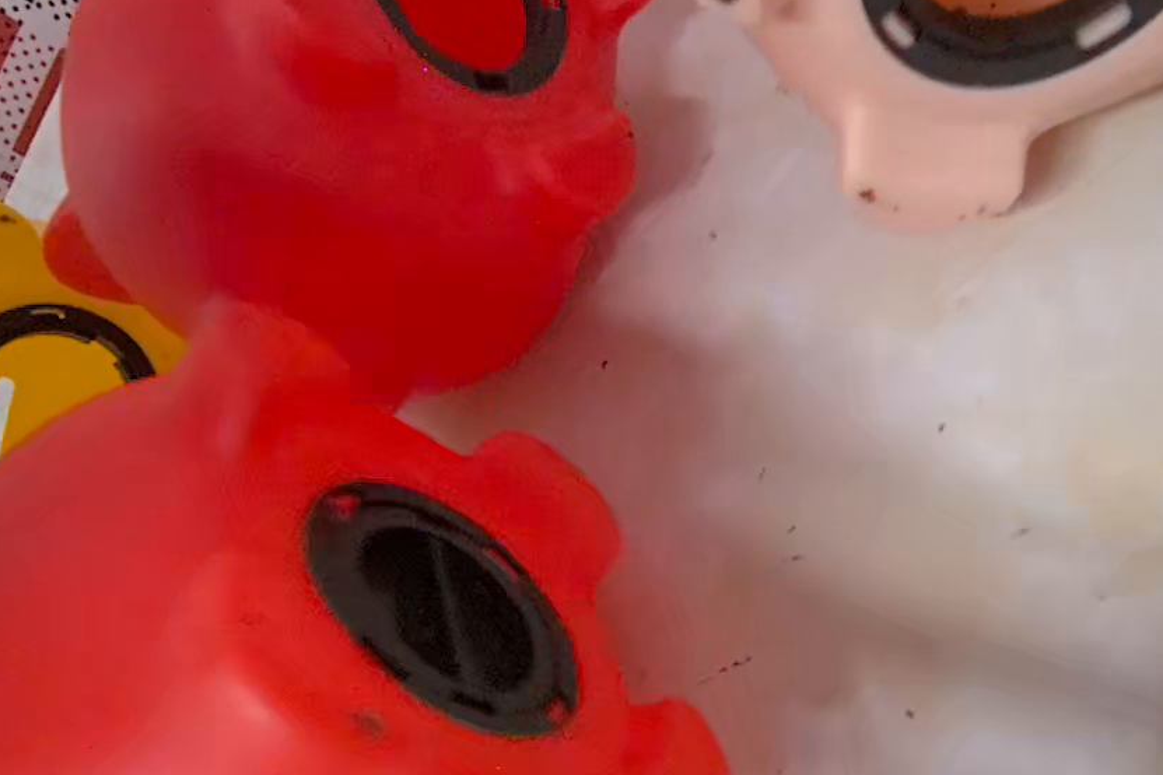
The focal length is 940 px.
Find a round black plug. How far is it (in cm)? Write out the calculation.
Pixel: (444, 609)
Edge pixels: (326, 495), (563, 723)
Size in the image = √((563 - 326)² + (723 - 495)²) = 329 px
True size ≈ 4.1 cm
Depth = focal length × true size / size in the image = 940 × 4.1 / 329 = 11.7 cm
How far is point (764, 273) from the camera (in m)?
0.190
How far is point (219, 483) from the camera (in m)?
0.116
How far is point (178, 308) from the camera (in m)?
0.178
